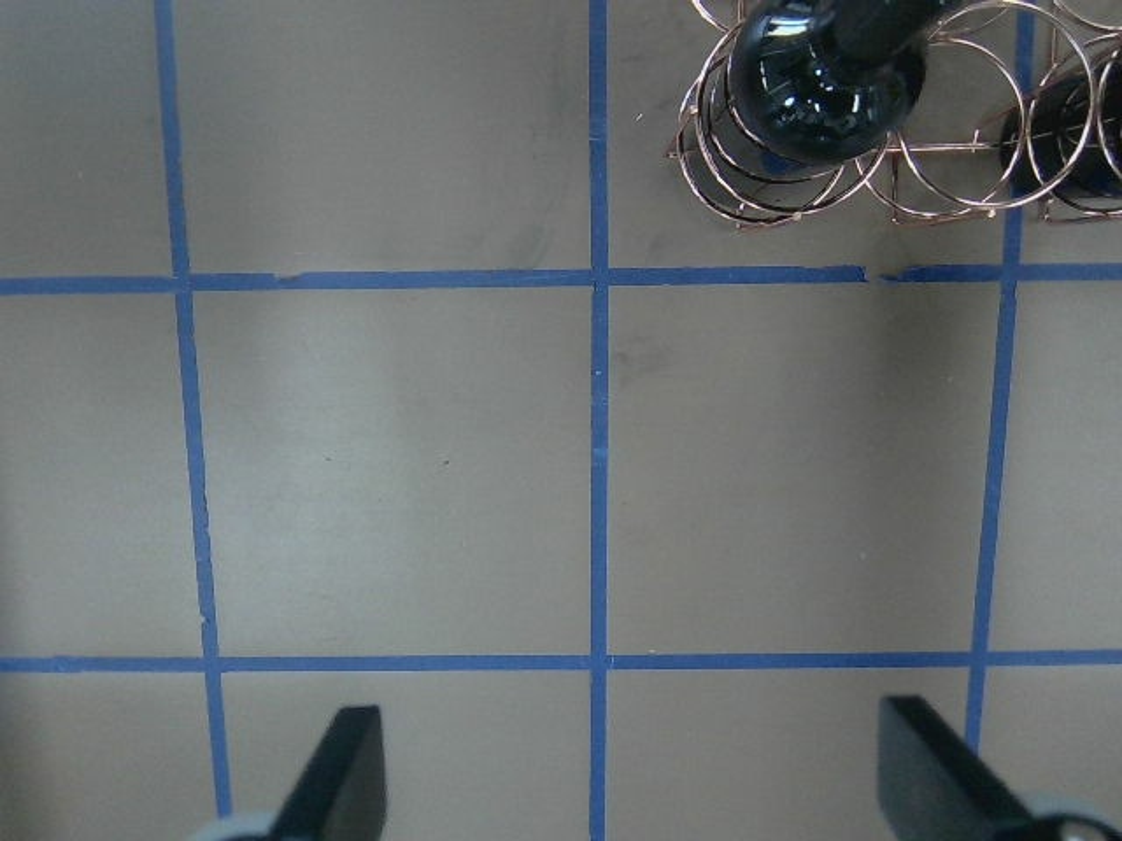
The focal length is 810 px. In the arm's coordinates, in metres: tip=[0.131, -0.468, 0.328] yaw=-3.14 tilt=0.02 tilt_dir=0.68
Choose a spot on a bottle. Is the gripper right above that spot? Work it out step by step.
Bottle: pixel (828, 74)
Where the gripper would land: (597, 457)
Error right in the picture: about 0.077 m
Error up in the picture: about 0.163 m
Picture right, in the arm's axes = (cos(yaw), sin(yaw)) = (cos(-3.14), sin(-3.14)) = (-1.000, -0.002)
Picture up, in the arm's axes = (-sin(yaw), cos(yaw)) = (0.002, -1.000)
Move = error right * picture right + error up * picture up = 0.077 * (-1.000, -0.002) + 0.163 * (0.002, -1.000) = (-0.077, -0.163) m
Goal = tip + move = (0.131, -0.468) + (-0.077, -0.163) = (0.054, -0.631) m
Length of the move = sqrt((-0.077)^2 + (-0.163)^2) = 0.180 m
Lined up (within 0.02 m)? 0.180 >= 0.02, so no
